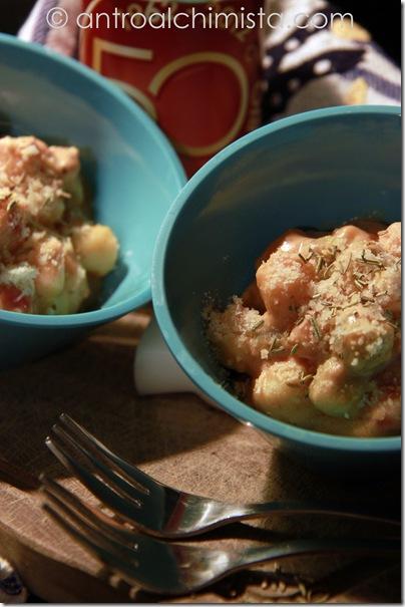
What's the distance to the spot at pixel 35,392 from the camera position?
Looking through the camera, the spot at pixel 35,392 is about 0.540 metres away.
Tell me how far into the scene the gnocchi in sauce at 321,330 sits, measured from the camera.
The photo places the gnocchi in sauce at 321,330 at a depth of 0.474 metres.
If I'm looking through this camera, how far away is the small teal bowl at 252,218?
The small teal bowl at 252,218 lies at roughly 0.533 metres from the camera.
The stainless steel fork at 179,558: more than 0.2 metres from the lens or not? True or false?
True
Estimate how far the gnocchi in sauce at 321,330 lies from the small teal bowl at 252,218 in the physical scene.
From the small teal bowl at 252,218 to the gnocchi in sauce at 321,330 it is 0.074 metres.
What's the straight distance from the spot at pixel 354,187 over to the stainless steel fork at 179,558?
distance from the spot at pixel 354,187 to the stainless steel fork at 179,558 is roughly 0.153 metres
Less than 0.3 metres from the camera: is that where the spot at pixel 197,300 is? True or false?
False
